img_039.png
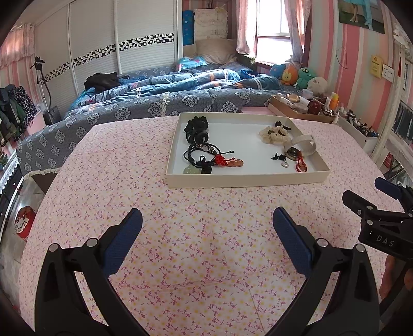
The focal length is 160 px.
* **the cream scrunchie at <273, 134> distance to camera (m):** 0.358
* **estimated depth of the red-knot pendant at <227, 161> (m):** 0.309
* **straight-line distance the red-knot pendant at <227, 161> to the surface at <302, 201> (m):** 0.164
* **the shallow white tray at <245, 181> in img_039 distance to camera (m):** 0.259
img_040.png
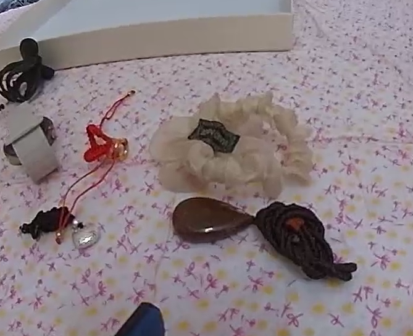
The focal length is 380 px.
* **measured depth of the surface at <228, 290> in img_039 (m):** 0.148
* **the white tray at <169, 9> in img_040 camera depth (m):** 0.406
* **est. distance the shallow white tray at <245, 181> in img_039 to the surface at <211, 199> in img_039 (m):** 0.063
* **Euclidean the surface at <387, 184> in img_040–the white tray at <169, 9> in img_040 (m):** 0.324
